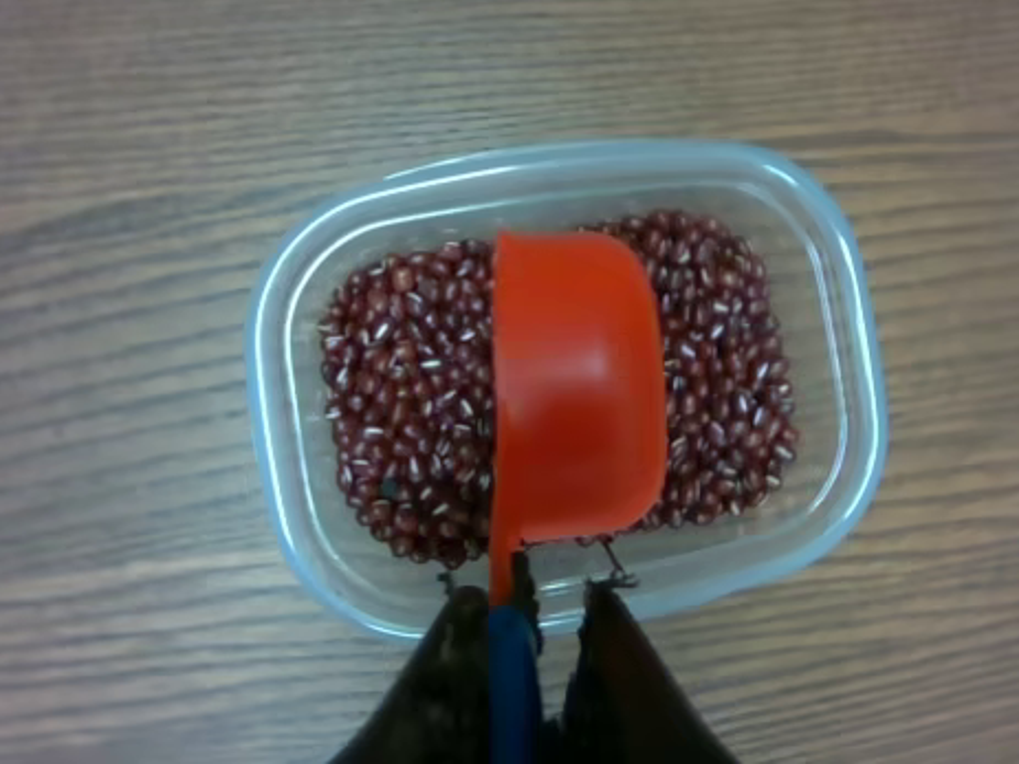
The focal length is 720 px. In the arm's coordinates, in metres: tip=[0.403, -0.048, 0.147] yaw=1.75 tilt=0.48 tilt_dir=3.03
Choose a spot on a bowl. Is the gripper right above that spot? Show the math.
Bowl: at (551, 188)
Where the gripper would land: (497, 498)
Error right in the picture: about 0.012 m
Error up in the picture: about 0.083 m
Picture right, in the arm's axes = (cos(yaw), sin(yaw)) = (cos(1.75), sin(1.75)) = (-0.178, 0.984)
Picture up, in the arm's axes = (-sin(yaw), cos(yaw)) = (-0.984, -0.178)
Move = error right * picture right + error up * picture up = 0.012 * (-0.178, 0.984) + 0.083 * (-0.984, -0.178) = (-0.084, -0.003) m
Goal = tip + move = (0.403, -0.048) + (-0.084, -0.003) = (0.319, -0.051) m
Distance to move = sqrt((-0.084)^2 + (-0.003)^2) = 0.084 m
Lined up (within 0.02 m)? 0.084 >= 0.02, so no
